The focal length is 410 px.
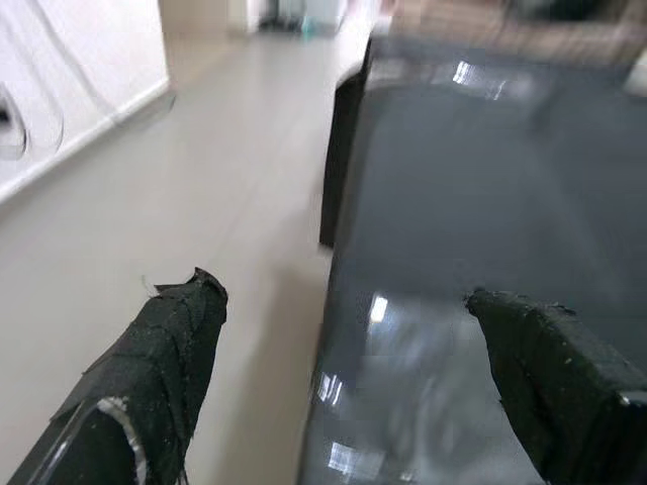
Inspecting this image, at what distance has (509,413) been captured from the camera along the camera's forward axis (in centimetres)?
8.2

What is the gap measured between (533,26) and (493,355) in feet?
3.55

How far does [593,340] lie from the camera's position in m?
0.07

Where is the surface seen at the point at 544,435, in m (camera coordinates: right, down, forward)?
(0.038, 0.034, 0.073)

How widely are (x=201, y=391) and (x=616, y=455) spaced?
70 millimetres

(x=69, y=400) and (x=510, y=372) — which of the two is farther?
(x=510, y=372)

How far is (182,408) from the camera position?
76mm

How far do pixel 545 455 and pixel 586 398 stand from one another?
0.046 ft

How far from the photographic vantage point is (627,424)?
6.0cm

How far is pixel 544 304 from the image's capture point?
8.3 cm

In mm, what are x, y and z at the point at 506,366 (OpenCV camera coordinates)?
(38, 25, 86)

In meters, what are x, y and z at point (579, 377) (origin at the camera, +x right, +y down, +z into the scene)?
(0.041, 0.022, 0.067)

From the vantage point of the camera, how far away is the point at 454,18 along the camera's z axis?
1013mm

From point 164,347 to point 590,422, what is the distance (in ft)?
0.23

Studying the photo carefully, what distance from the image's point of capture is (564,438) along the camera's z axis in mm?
69

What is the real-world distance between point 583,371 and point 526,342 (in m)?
0.01

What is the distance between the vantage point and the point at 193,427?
0.08 metres

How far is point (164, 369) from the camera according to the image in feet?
0.23
